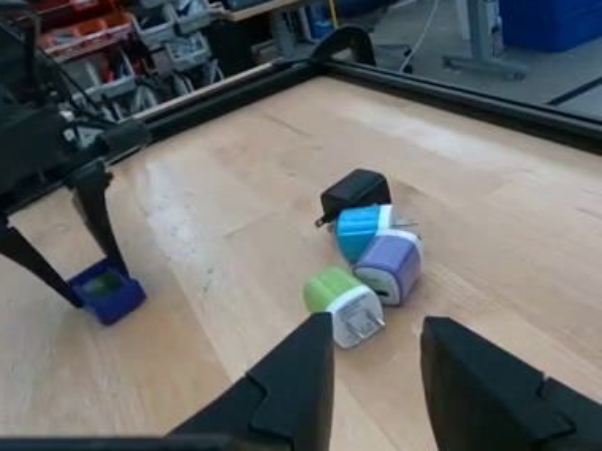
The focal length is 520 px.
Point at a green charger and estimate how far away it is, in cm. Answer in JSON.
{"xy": [339, 296], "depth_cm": 26.4}
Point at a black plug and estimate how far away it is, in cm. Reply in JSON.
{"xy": [360, 189], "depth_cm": 35.1}
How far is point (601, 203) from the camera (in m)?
0.33
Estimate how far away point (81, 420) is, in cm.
28.0
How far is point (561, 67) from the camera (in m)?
2.84
